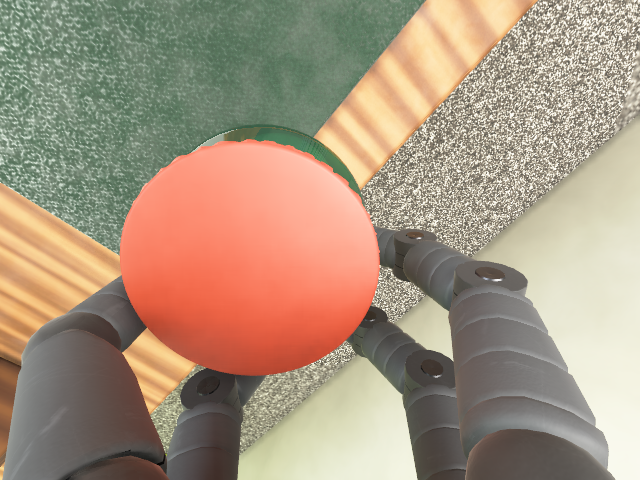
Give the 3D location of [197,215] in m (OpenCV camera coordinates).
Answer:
(-0.030, -0.006, 0.068)

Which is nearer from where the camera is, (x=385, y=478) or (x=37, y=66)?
(x=37, y=66)

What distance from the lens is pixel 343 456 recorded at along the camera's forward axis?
1.14 metres

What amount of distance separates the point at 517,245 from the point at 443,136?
52.5cm

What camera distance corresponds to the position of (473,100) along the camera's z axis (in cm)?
102.5

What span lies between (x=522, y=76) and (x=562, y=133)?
0.933ft

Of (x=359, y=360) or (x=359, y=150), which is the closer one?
(x=359, y=150)

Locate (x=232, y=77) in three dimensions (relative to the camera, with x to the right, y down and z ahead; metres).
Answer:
(-0.105, -0.195, 0.338)

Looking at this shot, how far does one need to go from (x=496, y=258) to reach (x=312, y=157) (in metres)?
1.32

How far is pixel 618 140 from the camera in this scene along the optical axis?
3.490 ft

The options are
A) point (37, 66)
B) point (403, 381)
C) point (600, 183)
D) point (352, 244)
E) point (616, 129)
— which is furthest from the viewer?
point (616, 129)

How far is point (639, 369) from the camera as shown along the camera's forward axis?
65.2 cm

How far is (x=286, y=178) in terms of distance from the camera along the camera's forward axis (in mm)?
67

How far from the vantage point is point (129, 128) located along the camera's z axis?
13.96 inches

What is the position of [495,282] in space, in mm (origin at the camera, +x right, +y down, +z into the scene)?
(46, 11, 74)

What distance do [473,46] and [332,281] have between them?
0.41 metres

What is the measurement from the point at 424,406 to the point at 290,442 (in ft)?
5.56

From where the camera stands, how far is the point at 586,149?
1.11 metres

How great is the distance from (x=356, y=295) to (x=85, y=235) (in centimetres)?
48.9

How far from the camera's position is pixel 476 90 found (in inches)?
39.86

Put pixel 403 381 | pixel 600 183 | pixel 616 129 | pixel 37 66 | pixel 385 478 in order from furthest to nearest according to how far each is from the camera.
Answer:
pixel 616 129 → pixel 600 183 → pixel 385 478 → pixel 37 66 → pixel 403 381

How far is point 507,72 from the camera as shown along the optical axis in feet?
3.26
